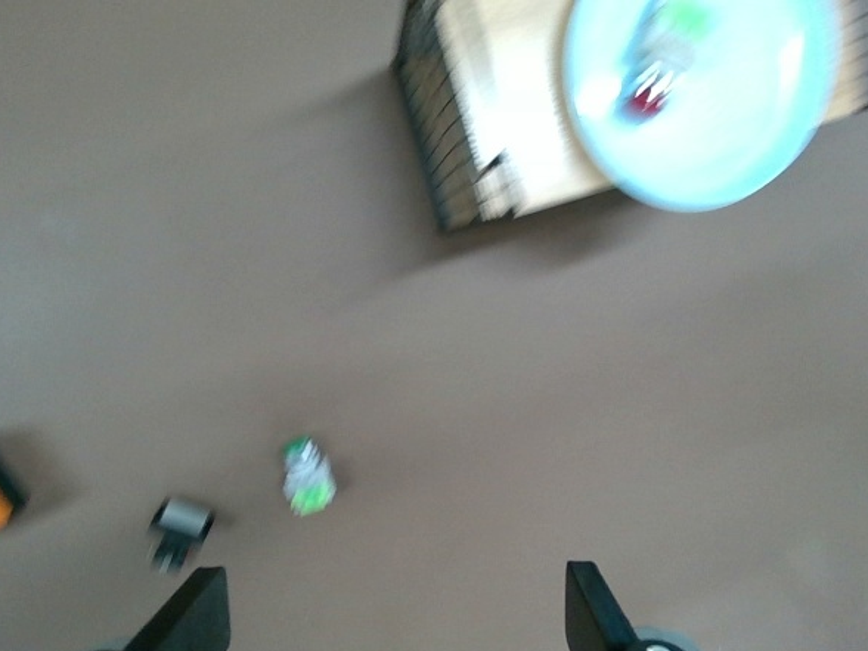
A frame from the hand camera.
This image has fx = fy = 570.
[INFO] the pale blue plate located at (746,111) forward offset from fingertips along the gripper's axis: 0.250 meters
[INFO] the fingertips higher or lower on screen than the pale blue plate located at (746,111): lower
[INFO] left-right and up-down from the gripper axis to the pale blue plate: right by 0.225 meters and up by 0.214 meters
